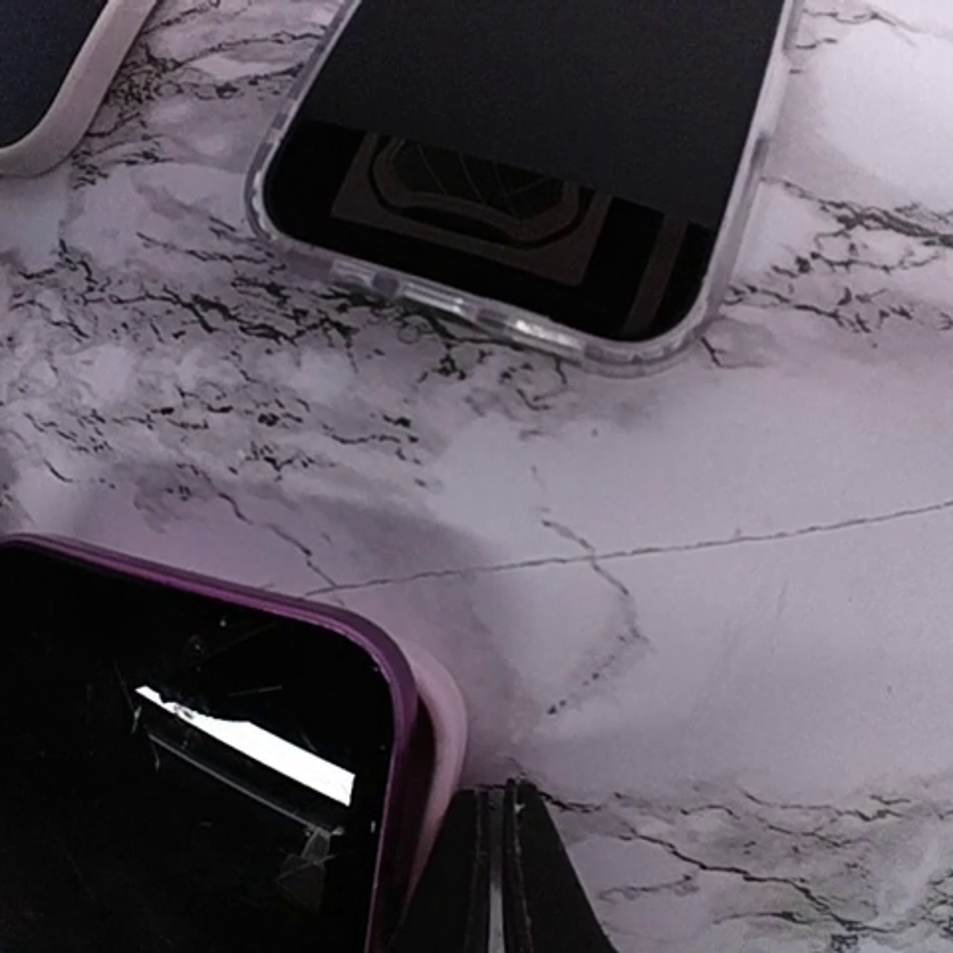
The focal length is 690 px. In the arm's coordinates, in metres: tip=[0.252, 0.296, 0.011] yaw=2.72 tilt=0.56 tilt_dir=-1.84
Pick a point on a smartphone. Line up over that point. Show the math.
Smartphone: pixel (529, 169)
Going straight down, the gripper lands at: (496, 813)
Error right in the picture ≈ 0.007 m
Error up in the picture ≈ 0.095 m
Picture right, in the arm's axes = (cos(yaw), sin(yaw)) = (cos(2.72), sin(2.72)) = (-0.912, 0.409)
Picture up, in the arm's axes = (-sin(yaw), cos(yaw)) = (-0.409, -0.912)
Move = error right · picture right + error up · picture up = 0.007 · (-0.912, 0.409) + 0.095 · (-0.409, -0.912) = (-0.045, -0.084) m
Target = tip + move = (0.252, 0.296) + (-0.045, -0.084) = (0.207, 0.212) m
Length of the move = √((-0.045)² + (-0.084)²) = 0.095 m
Lined up before moving (within 0.02 m)? 0.095 ≥ 0.02, so no
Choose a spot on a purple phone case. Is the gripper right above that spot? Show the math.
Purple phone case: pixel (352, 626)
Going straight down, the gripper lands at: (496, 813)
Error right in the picture ≈ -0.015 m
Error up in the picture ≈ 0.032 m
Picture right, in the arm's axes = (cos(yaw), sin(yaw)) = (cos(2.72), sin(2.72)) = (-0.912, 0.409)
Picture up, in the arm's axes = (-sin(yaw), cos(yaw)) = (-0.409, -0.912)
Move = error right · picture right + error up · picture up = -0.015 · (-0.912, 0.409) + 0.032 · (-0.409, -0.912) = (0.001, -0.035) m
Target = tip + move = (0.252, 0.296) + (0.001, -0.035) = (0.253, 0.261) m
Length of the move = √(0.001² + (-0.035)²) = 0.035 m
Lined up (within 0.02 m)? 0.035 ≥ 0.02, so no
